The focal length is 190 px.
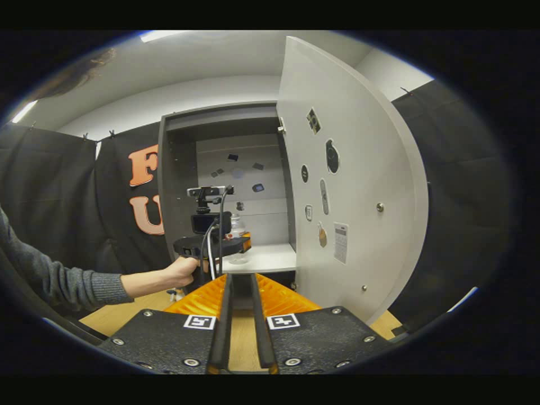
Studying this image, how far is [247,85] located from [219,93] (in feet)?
1.15

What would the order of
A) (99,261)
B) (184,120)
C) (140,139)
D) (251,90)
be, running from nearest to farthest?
1. (184,120)
2. (99,261)
3. (140,139)
4. (251,90)

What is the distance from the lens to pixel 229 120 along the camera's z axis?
20.19 inches

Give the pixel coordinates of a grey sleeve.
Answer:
(47, 270)

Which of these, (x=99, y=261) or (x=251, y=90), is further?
(x=251, y=90)

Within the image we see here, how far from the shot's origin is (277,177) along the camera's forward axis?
90.9 cm

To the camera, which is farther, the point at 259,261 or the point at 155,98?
the point at 155,98

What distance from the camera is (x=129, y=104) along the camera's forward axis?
1093 millimetres

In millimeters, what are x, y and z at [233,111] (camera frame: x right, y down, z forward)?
(-106, -340, 511)

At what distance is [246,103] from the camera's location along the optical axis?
0.50 metres

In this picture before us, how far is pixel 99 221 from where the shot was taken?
0.77 meters

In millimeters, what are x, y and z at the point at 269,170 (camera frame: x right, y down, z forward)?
(2, -183, 901)

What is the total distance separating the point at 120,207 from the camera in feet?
2.92

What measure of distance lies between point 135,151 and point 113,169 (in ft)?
0.73

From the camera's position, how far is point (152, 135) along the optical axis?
3.299 feet

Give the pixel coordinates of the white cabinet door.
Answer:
(356, 169)

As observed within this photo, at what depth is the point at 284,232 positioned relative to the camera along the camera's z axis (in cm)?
92.0

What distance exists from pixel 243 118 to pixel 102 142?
4.095 feet

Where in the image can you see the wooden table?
(126,312)

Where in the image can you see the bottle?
(237,225)

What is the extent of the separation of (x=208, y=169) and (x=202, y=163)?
4.5 cm
